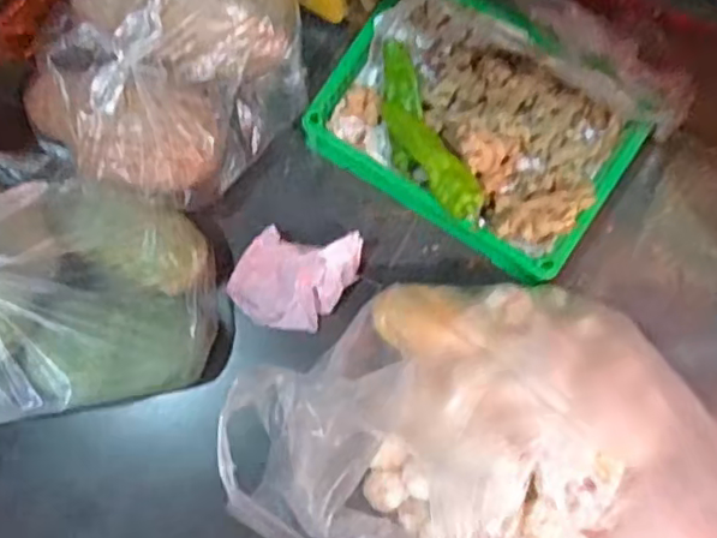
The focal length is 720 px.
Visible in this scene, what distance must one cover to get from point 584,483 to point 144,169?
689 mm

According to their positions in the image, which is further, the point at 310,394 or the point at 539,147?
the point at 539,147

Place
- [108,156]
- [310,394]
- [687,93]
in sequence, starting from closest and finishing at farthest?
[310,394] → [108,156] → [687,93]

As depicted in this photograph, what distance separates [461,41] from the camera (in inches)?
42.28

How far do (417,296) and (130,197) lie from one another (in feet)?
1.334

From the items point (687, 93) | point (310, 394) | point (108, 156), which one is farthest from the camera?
point (687, 93)

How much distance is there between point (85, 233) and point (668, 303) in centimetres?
84.7

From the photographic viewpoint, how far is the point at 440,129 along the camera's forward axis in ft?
3.506

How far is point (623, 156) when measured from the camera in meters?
1.020

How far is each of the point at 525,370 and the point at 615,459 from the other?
154mm

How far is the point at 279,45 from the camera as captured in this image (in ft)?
3.222

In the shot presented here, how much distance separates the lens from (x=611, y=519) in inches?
37.18

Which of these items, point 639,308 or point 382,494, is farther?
point 639,308

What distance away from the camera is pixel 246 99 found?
102.6 centimetres

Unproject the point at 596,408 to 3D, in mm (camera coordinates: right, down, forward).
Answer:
(293, 174, 920)

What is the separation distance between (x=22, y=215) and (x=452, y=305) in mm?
563

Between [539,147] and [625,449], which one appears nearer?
[625,449]

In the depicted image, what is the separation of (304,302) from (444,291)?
0.211 m

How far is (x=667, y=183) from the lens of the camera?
1.091 metres

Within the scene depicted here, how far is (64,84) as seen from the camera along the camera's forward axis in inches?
36.60

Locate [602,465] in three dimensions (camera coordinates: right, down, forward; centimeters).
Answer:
(30.3, 24.6, 92.9)

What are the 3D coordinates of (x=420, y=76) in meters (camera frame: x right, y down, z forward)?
(0.090, -0.283, 1.070)

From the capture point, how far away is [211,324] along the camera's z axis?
3.332 feet
